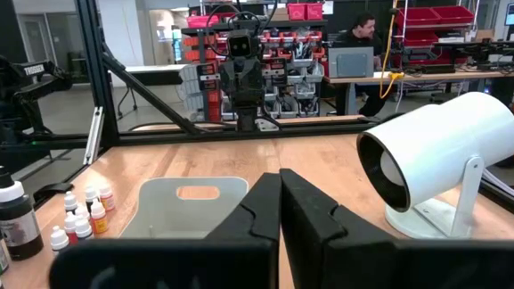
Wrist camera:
As shown by the wrist cam, the gripper reaches the white cap at column 60, row 240 in aim by moving down.
In the wrist camera view, aligning the jaws with the bottle at column 14, row 213 takes a move of 11.5 in to the left and 6.2 in down.
Measured sideways from the fingers, the position of the white cap at column 60, row 240 is 9.4 in to the left.
The remaining forward travel before the fingers are even with the white cap at column 60, row 240 is 7.1 in.
The bottle at column 14, row 213 lies ahead of the gripper tips, along the gripper axis, by 7.5 in.
